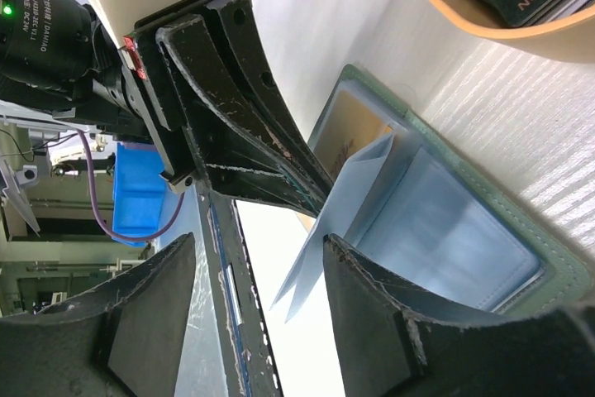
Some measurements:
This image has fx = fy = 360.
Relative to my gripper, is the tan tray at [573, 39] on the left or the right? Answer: right
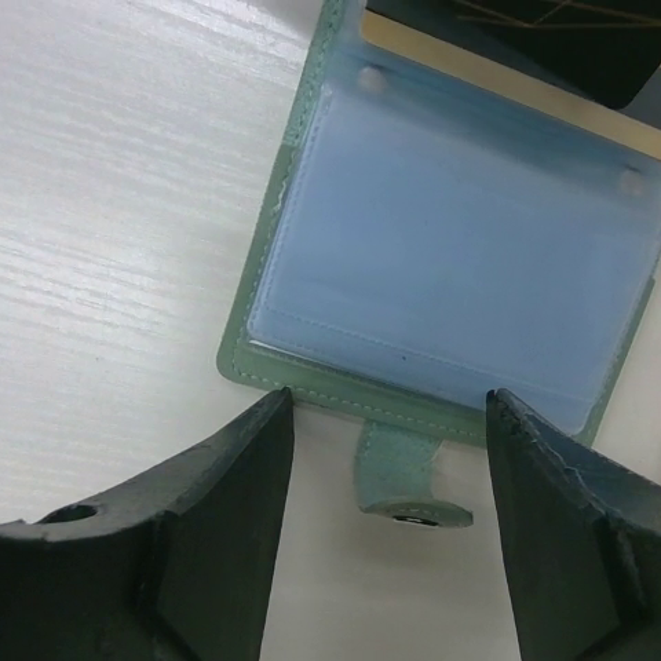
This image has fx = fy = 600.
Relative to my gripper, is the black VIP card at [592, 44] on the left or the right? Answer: right
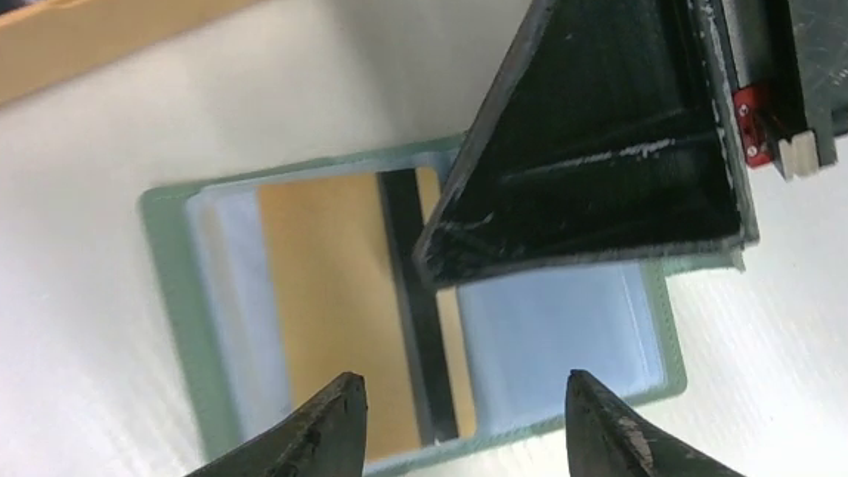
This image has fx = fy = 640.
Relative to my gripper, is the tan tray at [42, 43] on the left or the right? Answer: left
